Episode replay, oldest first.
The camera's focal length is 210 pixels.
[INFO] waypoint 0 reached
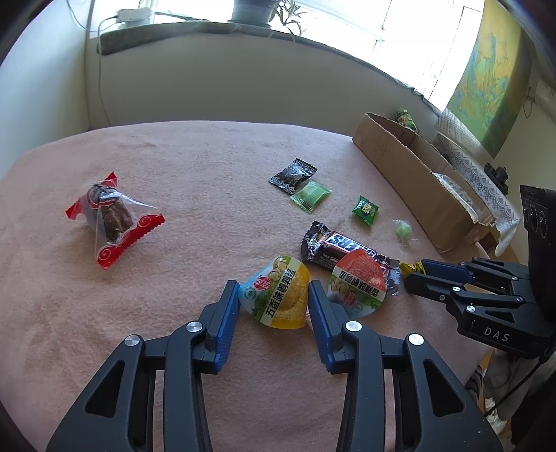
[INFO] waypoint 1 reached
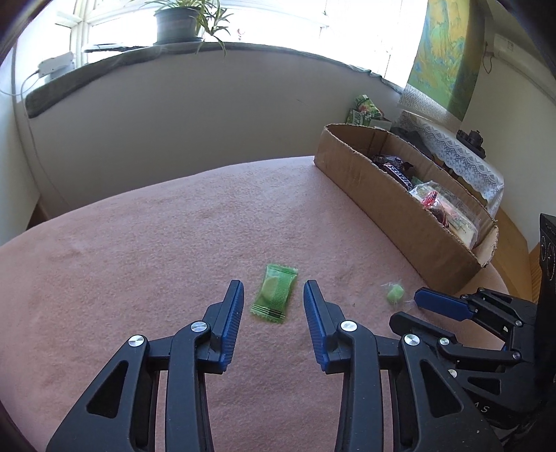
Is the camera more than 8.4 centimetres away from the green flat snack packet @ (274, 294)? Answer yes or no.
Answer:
Yes
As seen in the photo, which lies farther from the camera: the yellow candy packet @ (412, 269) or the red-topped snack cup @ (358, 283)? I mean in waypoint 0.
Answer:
The yellow candy packet
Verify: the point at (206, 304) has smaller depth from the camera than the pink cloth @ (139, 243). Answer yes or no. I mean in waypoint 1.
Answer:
Yes
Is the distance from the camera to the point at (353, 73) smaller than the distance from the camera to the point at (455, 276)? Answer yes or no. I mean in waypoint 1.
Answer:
No
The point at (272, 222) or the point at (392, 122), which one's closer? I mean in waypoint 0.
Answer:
The point at (272, 222)
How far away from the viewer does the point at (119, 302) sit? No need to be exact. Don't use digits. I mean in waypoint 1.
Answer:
Thirteen centimetres
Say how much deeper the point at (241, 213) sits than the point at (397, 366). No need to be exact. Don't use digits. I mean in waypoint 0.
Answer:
Eleven centimetres
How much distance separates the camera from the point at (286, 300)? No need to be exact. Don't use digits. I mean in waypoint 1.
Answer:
Fifteen centimetres
